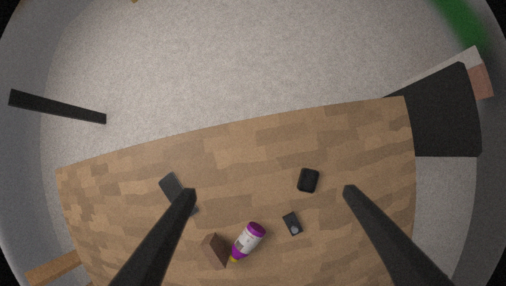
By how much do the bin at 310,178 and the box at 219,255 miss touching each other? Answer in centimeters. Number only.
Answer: 29
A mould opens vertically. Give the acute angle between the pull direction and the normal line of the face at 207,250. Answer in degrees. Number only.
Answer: 0
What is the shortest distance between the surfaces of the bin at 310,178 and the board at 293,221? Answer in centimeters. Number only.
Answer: 7
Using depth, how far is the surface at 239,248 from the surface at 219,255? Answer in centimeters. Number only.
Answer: 7
